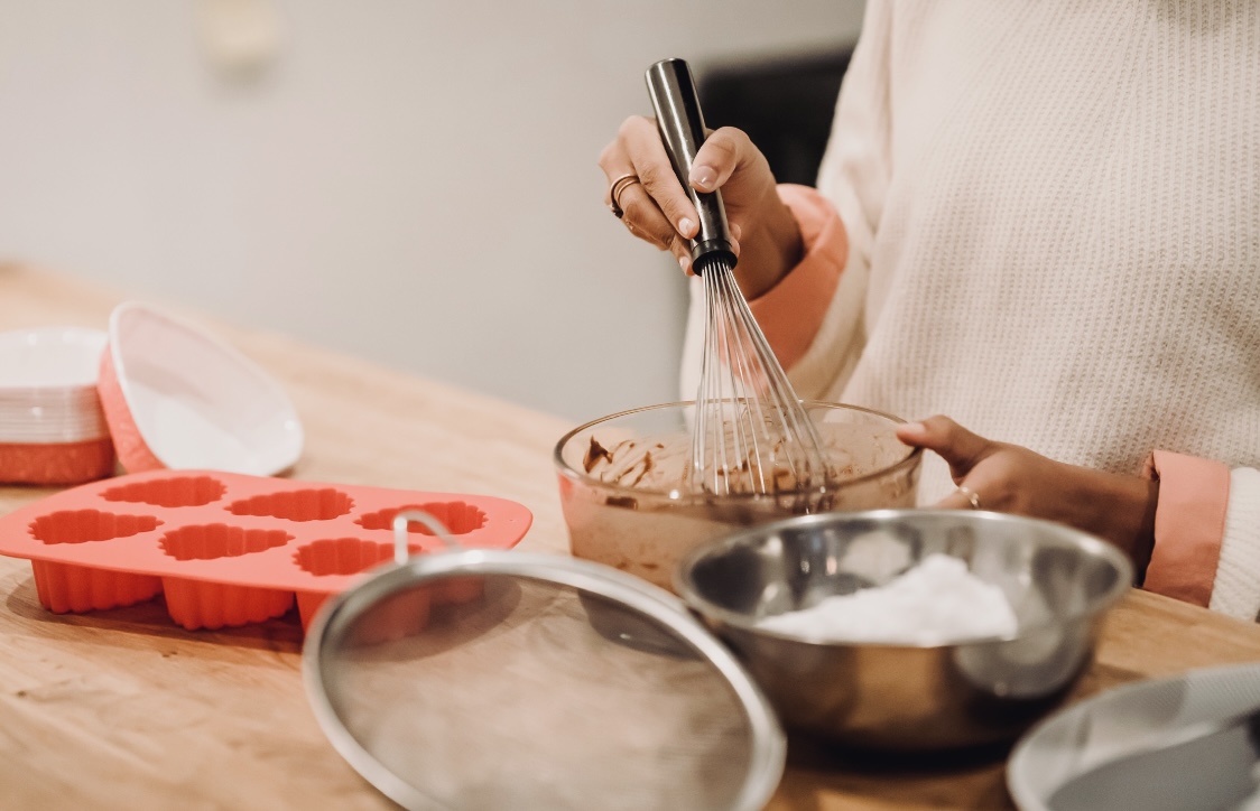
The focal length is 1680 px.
Length of the glass mixing bowl at column 678, row 518? (Unit: cm) 19.9 cm.
What's the spatial distance between the metal bowl rim at column 890, row 515 and the glass mixing bowl at column 678, row 518? (Unit: cm) 11.1 cm.
Longest visible extent of the metal bowl rim at column 890, row 515? (Unit: cm) 22.6 cm.
